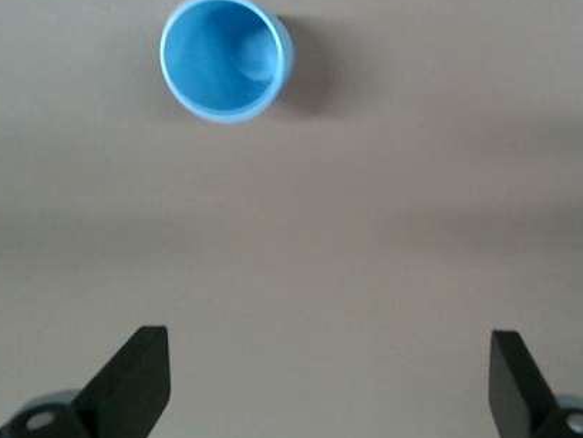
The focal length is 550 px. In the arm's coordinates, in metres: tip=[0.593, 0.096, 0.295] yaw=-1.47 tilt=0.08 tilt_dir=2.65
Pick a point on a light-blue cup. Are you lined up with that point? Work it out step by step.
Light-blue cup: pixel (226, 47)
Where the gripper would land: (369, 147)
Gap right in the picture ≈ -0.112 m
Gap up in the picture ≈ 0.085 m
Picture right, in the arm's axes = (cos(yaw), sin(yaw)) = (cos(-1.47), sin(-1.47)) = (0.101, -0.995)
Picture up, in the arm's axes = (-sin(yaw), cos(yaw)) = (0.995, 0.101)
Move = gap right × picture right + gap up × picture up = -0.112 × (0.101, -0.995) + 0.085 × (0.995, 0.101) = (0.073, 0.120) m
Target = tip + move = (0.593, 0.096) + (0.073, 0.120) = (0.666, 0.216) m
Distance to move = √(0.073² + 0.120²) = 0.140 m
Lined up (within 0.02 m)? 0.140 ≥ 0.02, so no
